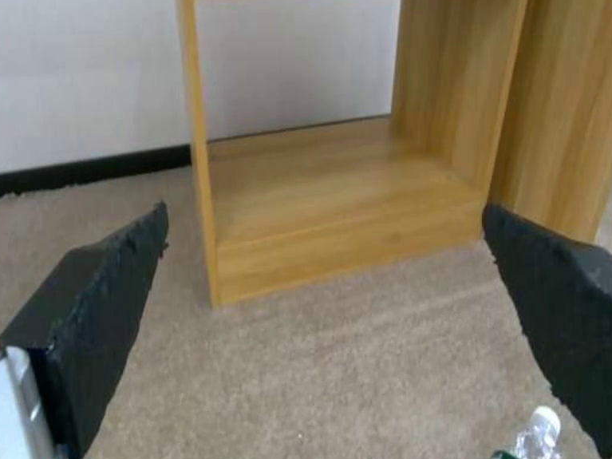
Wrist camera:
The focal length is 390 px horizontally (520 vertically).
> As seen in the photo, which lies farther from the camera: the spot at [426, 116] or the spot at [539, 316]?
spot at [426, 116]
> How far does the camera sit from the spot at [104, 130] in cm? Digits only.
98.1
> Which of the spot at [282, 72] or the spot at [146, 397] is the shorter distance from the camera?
spot at [146, 397]
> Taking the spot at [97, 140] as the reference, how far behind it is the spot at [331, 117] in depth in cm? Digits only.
16.6
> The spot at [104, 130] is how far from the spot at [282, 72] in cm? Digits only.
47.7
